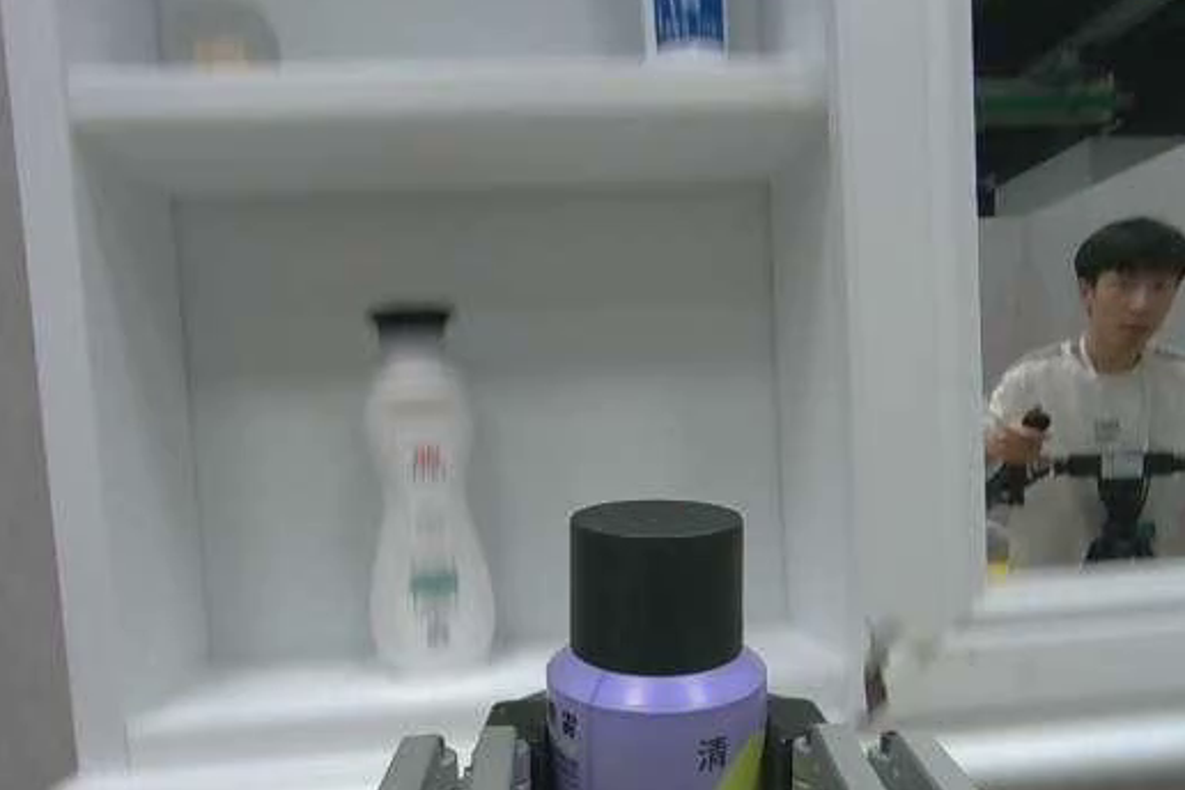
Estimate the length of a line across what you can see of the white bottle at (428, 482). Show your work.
Real size ≈ 14.1 cm
Edges: (425, 303), (433, 664)
Size in the image = √((433 − 425)² + (664 − 303)²) = 361 px
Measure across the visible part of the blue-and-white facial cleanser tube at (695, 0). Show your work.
Real size ≈ 2.9 cm
Edges: (652, 2), (723, 0)
Size in the image = √((723 − 652)² + (2 − 0)²) = 71 px
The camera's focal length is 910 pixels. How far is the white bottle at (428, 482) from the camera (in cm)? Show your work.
Depth = focal length × real size / size in the image = 910 × 14.1 / 361 = 35.5 cm
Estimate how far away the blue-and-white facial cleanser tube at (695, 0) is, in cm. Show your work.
Depth = focal length × real size / size in the image = 910 × 2.9 / 71 = 37.2 cm
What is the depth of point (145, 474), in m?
0.350
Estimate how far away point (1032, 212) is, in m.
0.362
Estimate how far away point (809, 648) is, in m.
0.369
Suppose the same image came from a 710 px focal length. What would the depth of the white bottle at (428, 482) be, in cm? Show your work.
Depth = focal length × real size / size in the image = 710 × 14.1 / 361 = 27.7 cm
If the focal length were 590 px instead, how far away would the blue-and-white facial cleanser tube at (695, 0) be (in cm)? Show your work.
Depth = focal length × real size / size in the image = 590 × 2.9 / 71 = 24.1 cm
